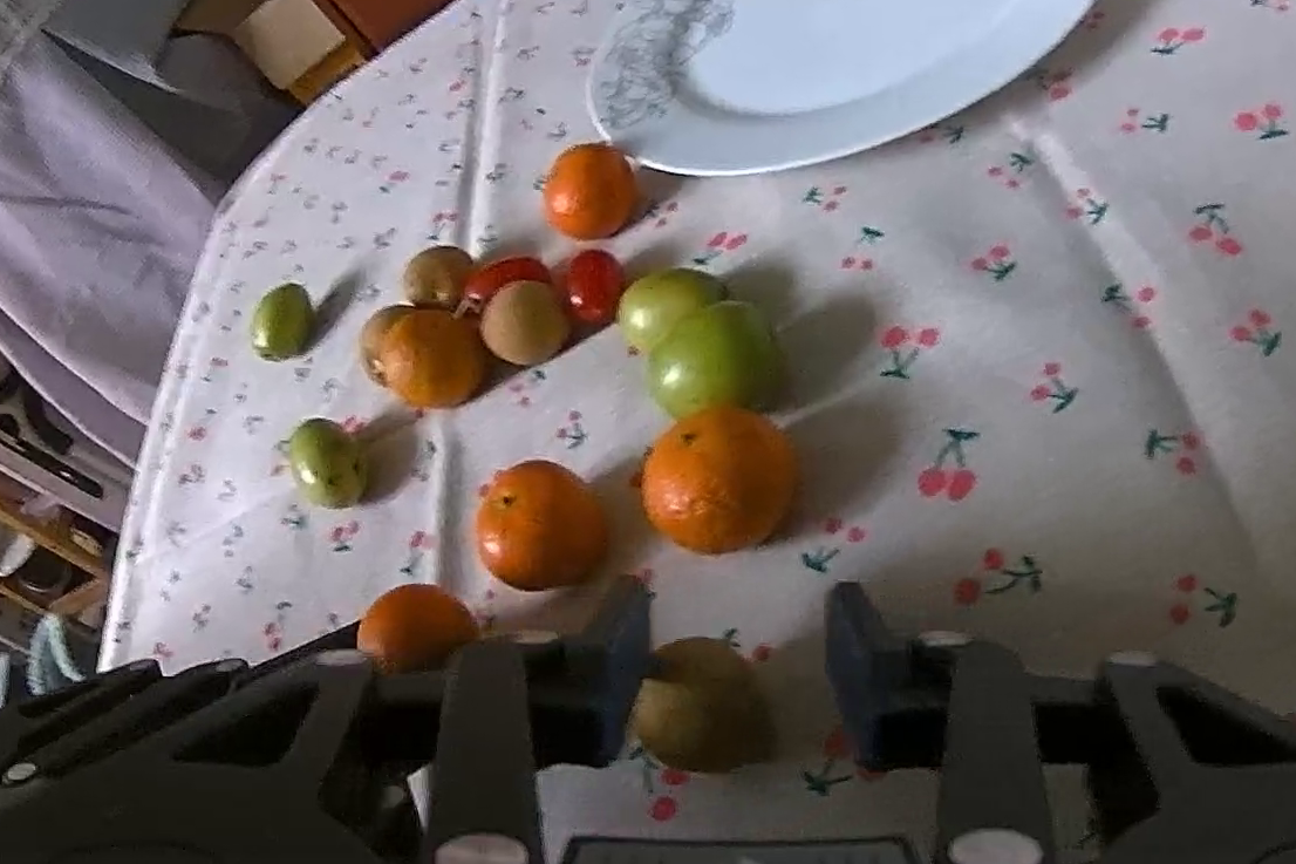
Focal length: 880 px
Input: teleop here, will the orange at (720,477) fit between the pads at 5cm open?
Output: Yes
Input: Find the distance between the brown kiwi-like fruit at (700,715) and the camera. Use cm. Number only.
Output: 15.6
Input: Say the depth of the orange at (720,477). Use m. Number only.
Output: 0.181
